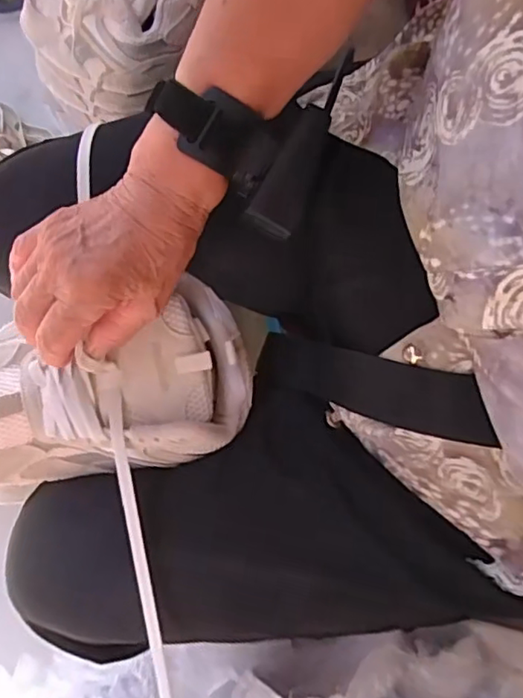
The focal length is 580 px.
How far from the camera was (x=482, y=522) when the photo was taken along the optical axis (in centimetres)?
30.9

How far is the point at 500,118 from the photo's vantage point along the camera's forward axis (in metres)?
0.198

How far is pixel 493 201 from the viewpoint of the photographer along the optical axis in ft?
0.686

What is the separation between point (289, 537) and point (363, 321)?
13.4 cm

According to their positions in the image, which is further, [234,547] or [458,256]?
[234,547]

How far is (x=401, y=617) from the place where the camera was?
388mm

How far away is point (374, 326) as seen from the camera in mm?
307

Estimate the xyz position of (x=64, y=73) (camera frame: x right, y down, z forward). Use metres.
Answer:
(-0.206, -0.287, 0.544)

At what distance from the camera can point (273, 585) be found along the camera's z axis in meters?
0.369

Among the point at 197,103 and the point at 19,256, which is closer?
the point at 197,103

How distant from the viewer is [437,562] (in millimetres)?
358

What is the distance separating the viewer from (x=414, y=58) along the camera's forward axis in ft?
1.017

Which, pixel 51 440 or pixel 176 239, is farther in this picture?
pixel 51 440

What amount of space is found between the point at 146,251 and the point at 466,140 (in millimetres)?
160

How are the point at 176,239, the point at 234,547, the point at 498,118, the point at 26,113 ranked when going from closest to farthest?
the point at 498,118 < the point at 176,239 < the point at 234,547 < the point at 26,113

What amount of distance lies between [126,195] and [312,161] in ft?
0.338

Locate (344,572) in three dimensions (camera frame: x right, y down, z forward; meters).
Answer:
(0.043, 0.118, 0.361)

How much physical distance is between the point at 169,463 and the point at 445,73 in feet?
0.924

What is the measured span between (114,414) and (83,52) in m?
0.364

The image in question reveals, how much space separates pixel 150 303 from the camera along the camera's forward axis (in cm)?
30.9

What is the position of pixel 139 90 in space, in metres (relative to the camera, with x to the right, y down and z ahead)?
(-0.116, -0.245, 0.504)

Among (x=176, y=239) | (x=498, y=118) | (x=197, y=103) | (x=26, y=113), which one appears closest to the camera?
(x=498, y=118)

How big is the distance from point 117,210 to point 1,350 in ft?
0.490
